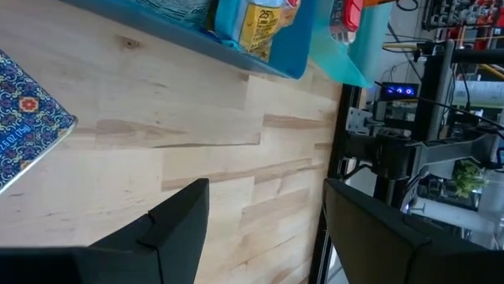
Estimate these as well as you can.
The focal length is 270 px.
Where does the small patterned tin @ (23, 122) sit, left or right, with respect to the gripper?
Left.

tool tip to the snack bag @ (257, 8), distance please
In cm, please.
12.8 cm.

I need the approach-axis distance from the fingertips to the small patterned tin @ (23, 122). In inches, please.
1.3 in.

